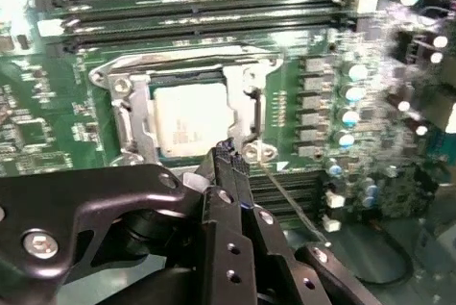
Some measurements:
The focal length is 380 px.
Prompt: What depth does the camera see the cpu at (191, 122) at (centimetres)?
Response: I'd estimate 21.4 centimetres.

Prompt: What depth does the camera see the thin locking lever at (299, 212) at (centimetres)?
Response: I'd estimate 25.3 centimetres.

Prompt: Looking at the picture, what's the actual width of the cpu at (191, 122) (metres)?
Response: That'd be about 0.044 metres.

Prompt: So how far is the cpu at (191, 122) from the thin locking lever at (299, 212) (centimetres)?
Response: They're about 9.7 centimetres apart.

